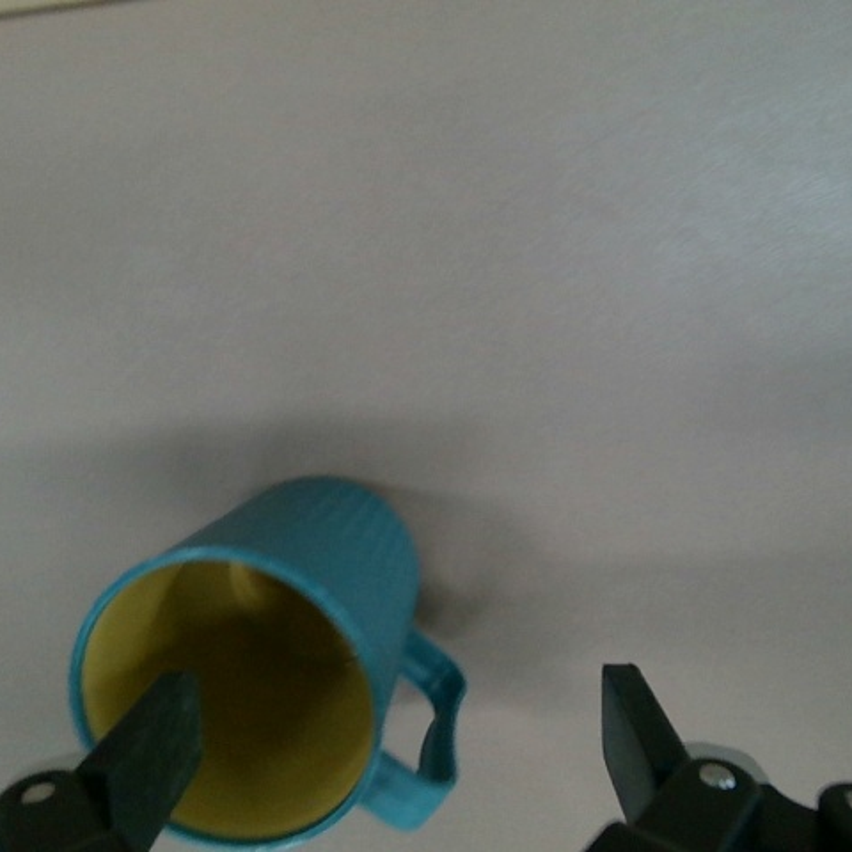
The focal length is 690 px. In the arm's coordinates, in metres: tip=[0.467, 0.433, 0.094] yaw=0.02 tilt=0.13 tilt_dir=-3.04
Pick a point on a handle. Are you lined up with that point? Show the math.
Handle: at (400, 797)
Where the gripper would land: (445, 559)
Error right in the image ≈ -0.005 m
Error up in the image ≈ -0.046 m
Image right, in the arm's axes = (cos(yaw), sin(yaw)) = (cos(0.02), sin(0.02)) = (1.000, 0.020)
Image up, in the arm's axes = (-sin(yaw), cos(yaw)) = (-0.020, 1.000)
Move = error right × image right + error up × image up = -0.005 × (1.000, 0.020) + (-0.046) × (-0.020, 1.000) = (-0.004, -0.046) m
New position = tip + move = (0.467, 0.433) + (-0.004, -0.046) = (0.463, 0.387) m
Distance to move = √((-0.004)² + (-0.046)²) = 0.046 m
Lined up (within 0.02 m)? 0.046 ≥ 0.02, so no
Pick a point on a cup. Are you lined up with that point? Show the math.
Cup: at (286, 602)
Where the gripper would land: (445, 559)
Error right in the image ≈ -0.058 m
Error up in the image ≈ -0.016 m
Image right, in the arm's axes = (cos(yaw), sin(yaw)) = (cos(0.02), sin(0.02)) = (1.000, 0.020)
Image up, in the arm's axes = (-sin(yaw), cos(yaw)) = (-0.020, 1.000)
Move = error right × image right + error up × image up = -0.058 × (1.000, 0.020) + (-0.016) × (-0.020, 1.000) = (-0.058, -0.017) m
New position = tip + move = (0.467, 0.433) + (-0.058, -0.017) = (0.409, 0.416) m
Distance to move = √((-0.058)² + (-0.017)²) = 0.060 m
Lined up (within 0.02 m)? 0.060 ≥ 0.02, so no
